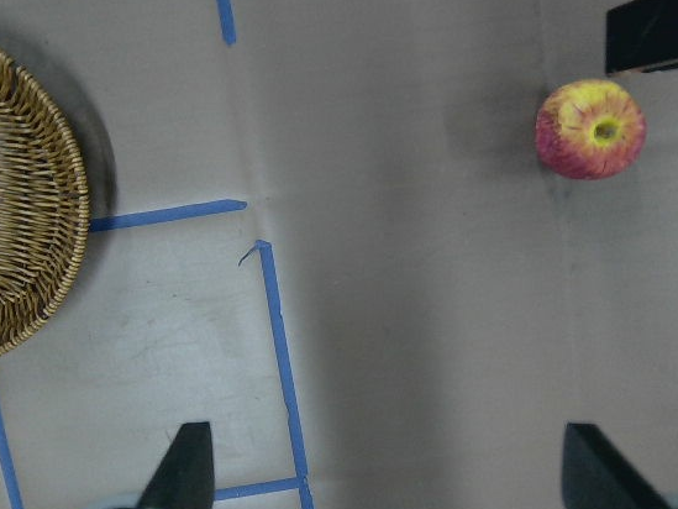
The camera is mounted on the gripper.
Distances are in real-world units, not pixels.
A straight line from the spot at column 550, row 251 to the spot at column 88, row 204 would be 36.0 cm long.
A straight line from the spot at column 271, row 446 to the spot at column 600, row 211 would be 32.4 cm long.
A straight line from the spot at column 284, row 204 to the spot at column 204, row 79 would be 11.0 cm long.
The distance from the camera to the spot at column 204, row 79 is 42.7 cm.
The camera sees the spot at column 88, row 204 at a depth of 43.7 cm.
The scene depth at the spot at column 271, row 446 is 46.9 cm.
Measured from the camera, the spot at column 104, row 309 is 44.9 cm away.
From where the picture was taken, the spot at column 550, row 251 is about 45.8 cm away.
